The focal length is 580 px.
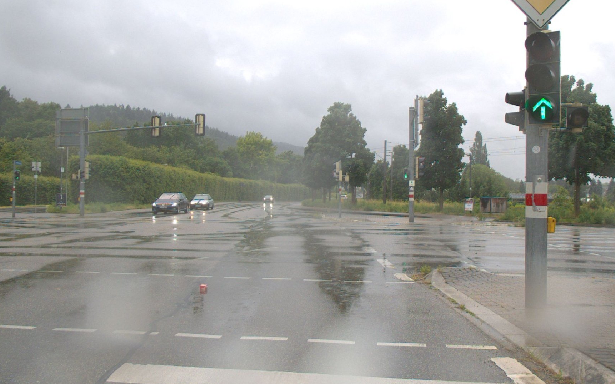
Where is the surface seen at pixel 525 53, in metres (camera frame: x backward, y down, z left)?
(-7.72, -1.77, -2.92)

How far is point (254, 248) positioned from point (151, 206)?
35949 millimetres

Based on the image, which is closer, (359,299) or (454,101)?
(359,299)

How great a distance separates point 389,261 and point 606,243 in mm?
9384

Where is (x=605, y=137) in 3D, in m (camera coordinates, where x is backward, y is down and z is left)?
(-39.31, -3.55, -20.26)

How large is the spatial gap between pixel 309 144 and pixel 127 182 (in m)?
21.7

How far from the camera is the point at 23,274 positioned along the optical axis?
10.3m

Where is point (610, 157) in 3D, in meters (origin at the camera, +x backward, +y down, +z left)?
(-38.09, -2.13, -19.98)

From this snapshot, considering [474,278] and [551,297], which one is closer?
[551,297]

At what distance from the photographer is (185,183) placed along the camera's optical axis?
68.7 meters

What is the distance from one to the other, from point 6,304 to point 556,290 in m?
7.94

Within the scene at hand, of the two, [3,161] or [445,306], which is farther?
[3,161]

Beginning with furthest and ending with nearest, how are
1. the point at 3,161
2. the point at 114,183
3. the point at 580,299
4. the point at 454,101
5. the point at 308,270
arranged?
the point at 3,161
the point at 114,183
the point at 454,101
the point at 308,270
the point at 580,299

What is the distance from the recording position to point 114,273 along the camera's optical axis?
10.3 meters

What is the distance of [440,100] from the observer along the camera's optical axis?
44.9 metres

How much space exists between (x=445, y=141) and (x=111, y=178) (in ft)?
91.4

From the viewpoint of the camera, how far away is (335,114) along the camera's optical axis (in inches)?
2084

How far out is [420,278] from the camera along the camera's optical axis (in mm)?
10247

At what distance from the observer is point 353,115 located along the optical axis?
175 ft

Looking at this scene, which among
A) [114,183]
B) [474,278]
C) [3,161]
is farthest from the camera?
[3,161]

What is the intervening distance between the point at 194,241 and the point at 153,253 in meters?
3.57

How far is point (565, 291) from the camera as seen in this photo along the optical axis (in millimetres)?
8950

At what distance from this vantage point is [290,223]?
1087 inches
